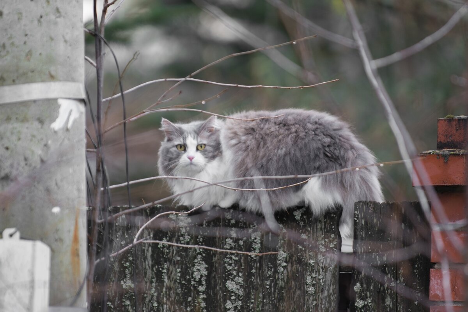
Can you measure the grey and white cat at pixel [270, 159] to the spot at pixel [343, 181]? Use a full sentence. A straight line from the grey and white cat at pixel [270, 159] to the spot at pixel [343, 181] would be 6.3 in long.
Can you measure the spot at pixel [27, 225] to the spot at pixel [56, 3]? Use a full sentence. A straight line from the spot at pixel [27, 225] to the spot at pixel [56, 3] would be 12.3 in long.
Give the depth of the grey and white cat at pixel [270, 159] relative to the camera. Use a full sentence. In camera coordinates, the grey and white cat at pixel [270, 159] has a depth of 58.2 in.
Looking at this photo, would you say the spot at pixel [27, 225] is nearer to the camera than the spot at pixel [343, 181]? yes
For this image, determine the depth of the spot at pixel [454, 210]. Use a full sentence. In this image, the depth of the spot at pixel [454, 210] is roughly 46.3 in.
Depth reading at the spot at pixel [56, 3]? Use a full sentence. The distance from the camera to the spot at pixel [56, 3] comes out to 38.7 in.
